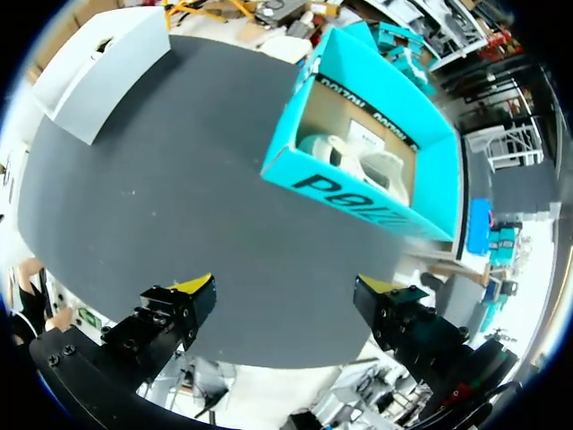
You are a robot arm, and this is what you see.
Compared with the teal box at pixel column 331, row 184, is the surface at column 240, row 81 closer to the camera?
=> no
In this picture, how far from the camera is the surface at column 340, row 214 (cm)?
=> Around 36.8 cm.
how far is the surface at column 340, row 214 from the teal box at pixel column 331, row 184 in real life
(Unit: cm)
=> 14.8 cm or so.
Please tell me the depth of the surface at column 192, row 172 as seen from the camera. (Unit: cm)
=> Approximately 28.9 cm.
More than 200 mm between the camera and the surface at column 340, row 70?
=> yes
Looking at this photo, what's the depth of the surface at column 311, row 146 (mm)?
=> It's about 295 mm away.
